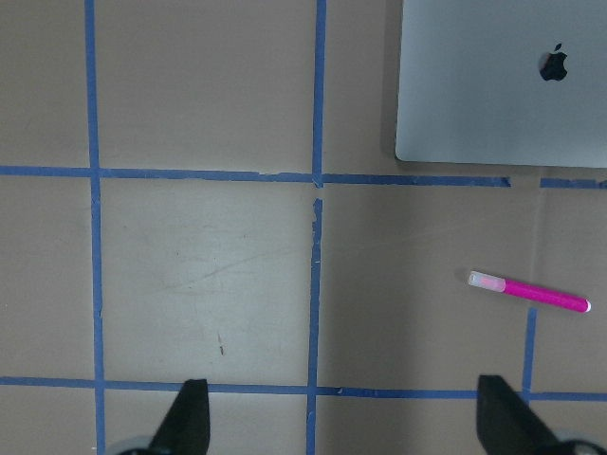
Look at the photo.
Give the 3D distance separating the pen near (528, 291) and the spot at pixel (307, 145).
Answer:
28 cm.
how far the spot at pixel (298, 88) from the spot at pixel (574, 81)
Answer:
28 cm.
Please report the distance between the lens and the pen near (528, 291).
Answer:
47 cm.
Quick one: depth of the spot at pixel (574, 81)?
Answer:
45 cm.
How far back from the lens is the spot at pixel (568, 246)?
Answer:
47 cm.
